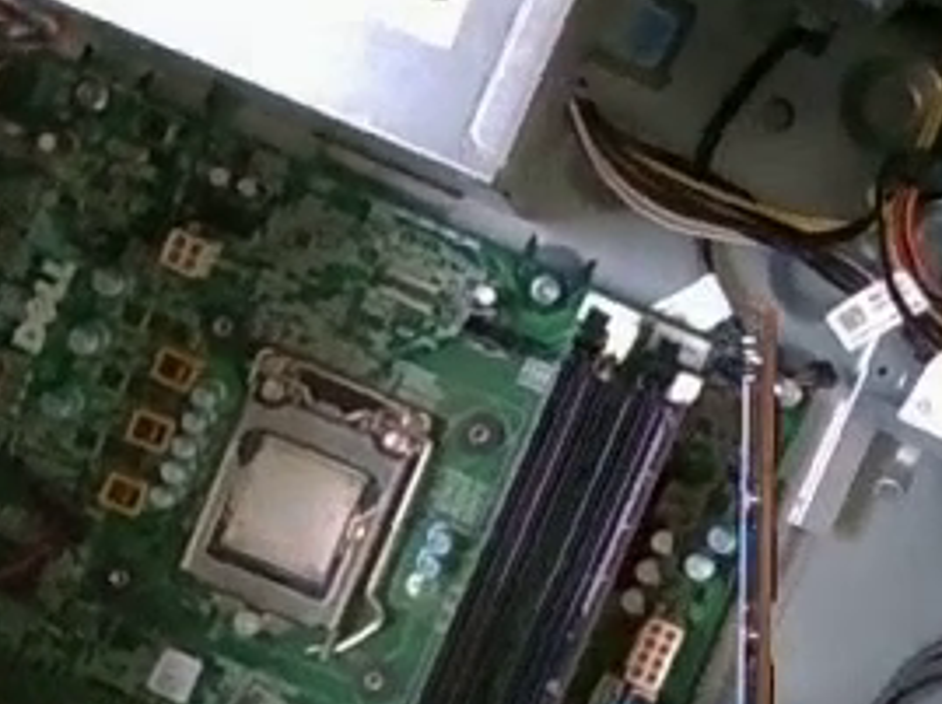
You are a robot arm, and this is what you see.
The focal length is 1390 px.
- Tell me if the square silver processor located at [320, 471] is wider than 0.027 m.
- yes
